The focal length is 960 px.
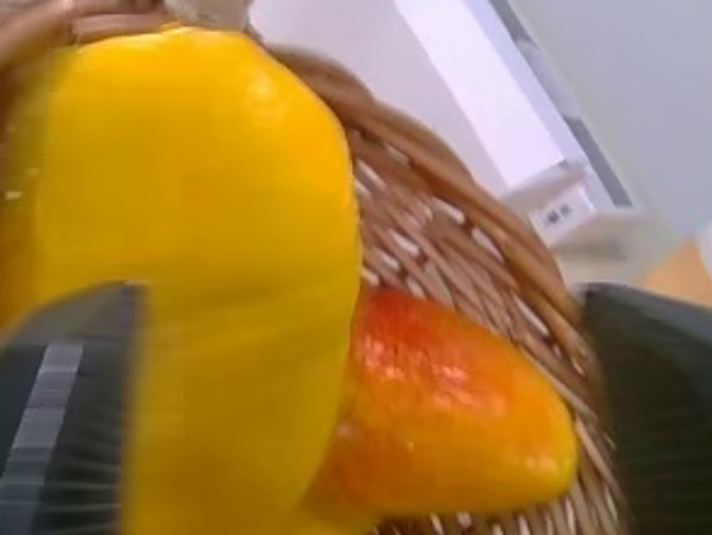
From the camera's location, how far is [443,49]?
15.23 inches

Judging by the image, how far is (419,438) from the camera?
20.2 cm

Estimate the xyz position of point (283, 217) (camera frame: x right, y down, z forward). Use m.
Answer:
(-0.011, -0.007, 0.140)

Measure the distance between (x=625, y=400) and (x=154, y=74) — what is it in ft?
0.271

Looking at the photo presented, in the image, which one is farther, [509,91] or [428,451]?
[509,91]

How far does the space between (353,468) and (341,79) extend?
0.275ft

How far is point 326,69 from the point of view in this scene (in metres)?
0.208

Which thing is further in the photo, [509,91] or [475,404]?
[509,91]

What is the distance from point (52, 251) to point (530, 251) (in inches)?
4.96

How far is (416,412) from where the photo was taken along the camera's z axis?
0.663 ft

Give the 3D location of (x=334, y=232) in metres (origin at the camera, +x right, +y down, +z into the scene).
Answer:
(-0.004, -0.005, 0.145)

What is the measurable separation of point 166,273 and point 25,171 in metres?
0.028

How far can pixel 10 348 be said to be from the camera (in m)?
0.074

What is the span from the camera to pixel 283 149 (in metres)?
0.140

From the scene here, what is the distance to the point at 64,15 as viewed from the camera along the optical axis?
15.3cm

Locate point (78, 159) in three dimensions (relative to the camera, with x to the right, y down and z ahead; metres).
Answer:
(-0.041, -0.016, 0.139)

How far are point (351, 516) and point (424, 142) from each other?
0.086 metres

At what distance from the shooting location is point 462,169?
0.229 metres

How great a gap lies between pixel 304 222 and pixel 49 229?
3.8cm

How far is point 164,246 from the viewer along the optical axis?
13.8 centimetres
